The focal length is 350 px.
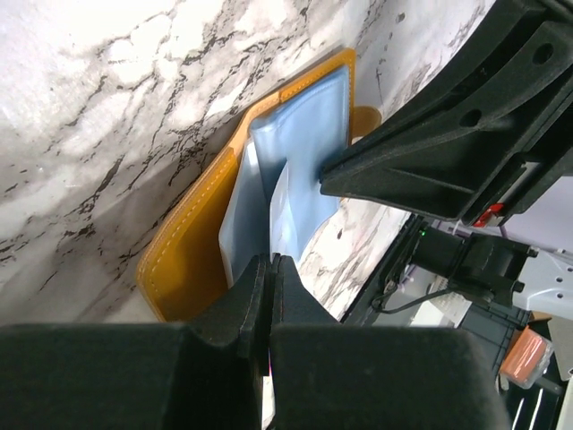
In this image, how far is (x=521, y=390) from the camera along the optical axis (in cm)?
246.1

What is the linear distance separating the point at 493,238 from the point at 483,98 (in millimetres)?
354

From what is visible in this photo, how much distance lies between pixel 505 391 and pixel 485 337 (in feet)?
1.422

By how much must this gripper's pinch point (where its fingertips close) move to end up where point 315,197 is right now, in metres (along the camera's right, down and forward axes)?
(0.022, -0.031, 0.052)

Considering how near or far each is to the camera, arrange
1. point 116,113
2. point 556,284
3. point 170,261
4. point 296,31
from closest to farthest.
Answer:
point 116,113 → point 170,261 → point 296,31 → point 556,284

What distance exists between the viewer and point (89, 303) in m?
0.118

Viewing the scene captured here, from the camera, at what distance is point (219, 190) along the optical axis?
0.134 m

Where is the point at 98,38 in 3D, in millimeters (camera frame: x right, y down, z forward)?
(-50, -47, 90)

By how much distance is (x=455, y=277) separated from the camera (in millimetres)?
464

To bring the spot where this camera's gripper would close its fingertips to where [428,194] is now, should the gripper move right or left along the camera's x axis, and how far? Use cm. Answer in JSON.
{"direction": "right", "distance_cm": 8.5}

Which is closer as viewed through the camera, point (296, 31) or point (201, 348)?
point (201, 348)

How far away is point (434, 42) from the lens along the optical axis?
0.293 metres

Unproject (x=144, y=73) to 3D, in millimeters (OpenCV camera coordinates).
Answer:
(-43, -43, 103)

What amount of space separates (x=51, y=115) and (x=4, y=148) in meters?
0.013

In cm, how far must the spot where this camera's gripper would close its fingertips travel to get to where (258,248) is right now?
0.9

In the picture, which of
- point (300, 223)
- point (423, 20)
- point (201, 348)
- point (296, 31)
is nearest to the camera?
point (201, 348)

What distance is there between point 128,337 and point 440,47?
35.7 cm

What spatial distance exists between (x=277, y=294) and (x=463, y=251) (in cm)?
44.2

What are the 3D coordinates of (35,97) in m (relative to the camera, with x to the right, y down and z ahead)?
(-0.061, -0.029, 0.084)

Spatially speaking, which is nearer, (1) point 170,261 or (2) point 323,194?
(1) point 170,261

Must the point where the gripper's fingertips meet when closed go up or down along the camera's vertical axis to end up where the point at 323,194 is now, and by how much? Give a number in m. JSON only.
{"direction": "up", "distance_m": 0.033}

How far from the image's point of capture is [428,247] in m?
0.492

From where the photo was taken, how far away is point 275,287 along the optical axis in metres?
0.105

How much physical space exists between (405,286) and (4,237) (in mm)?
592

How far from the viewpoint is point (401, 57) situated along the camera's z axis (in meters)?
0.248

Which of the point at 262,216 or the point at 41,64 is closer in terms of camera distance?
the point at 41,64

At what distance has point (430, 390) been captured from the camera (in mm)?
29
